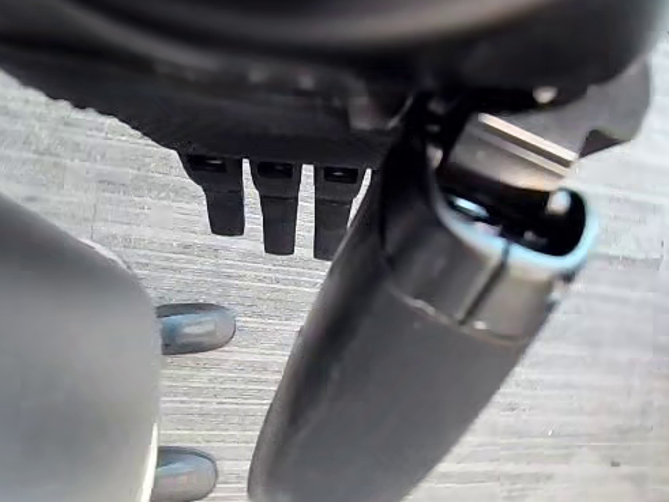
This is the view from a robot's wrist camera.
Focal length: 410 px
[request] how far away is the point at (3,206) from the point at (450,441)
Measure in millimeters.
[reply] Best guess: 157 millimeters.
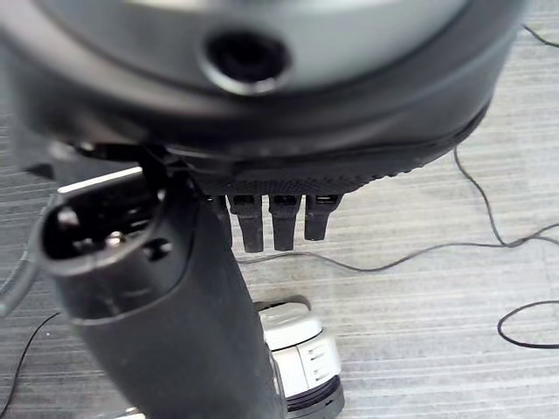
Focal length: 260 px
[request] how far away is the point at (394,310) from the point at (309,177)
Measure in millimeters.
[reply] Best guess: 524 millimeters.
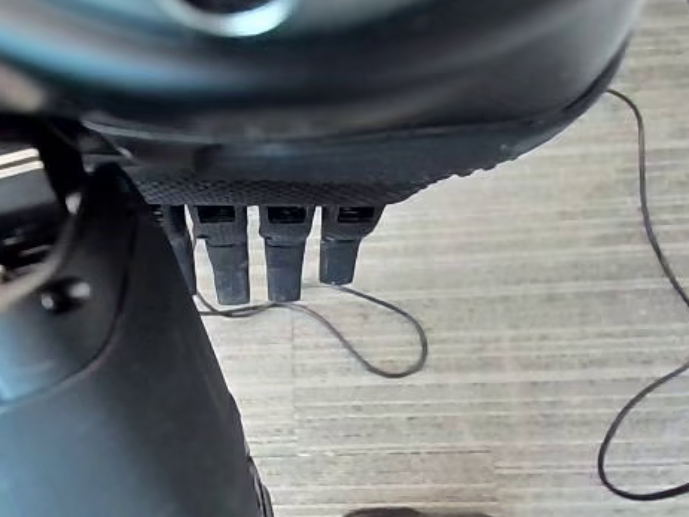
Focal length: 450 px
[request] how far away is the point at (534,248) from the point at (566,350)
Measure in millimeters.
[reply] Best guess: 141 millimeters.
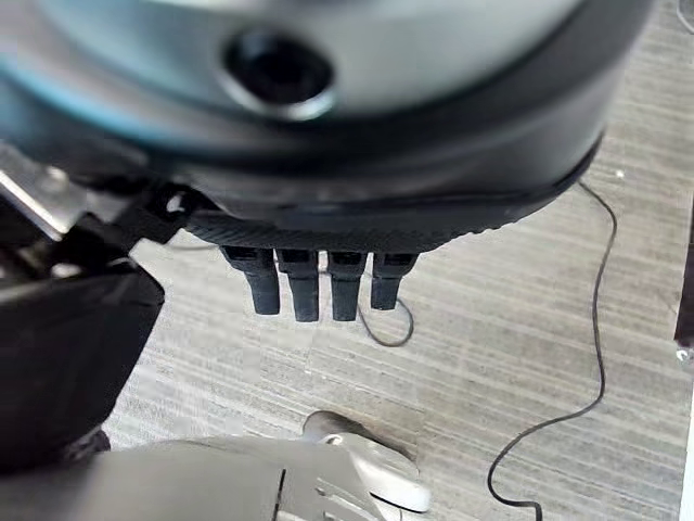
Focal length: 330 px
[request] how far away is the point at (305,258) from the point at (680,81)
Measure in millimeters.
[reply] Best guess: 976 millimeters.
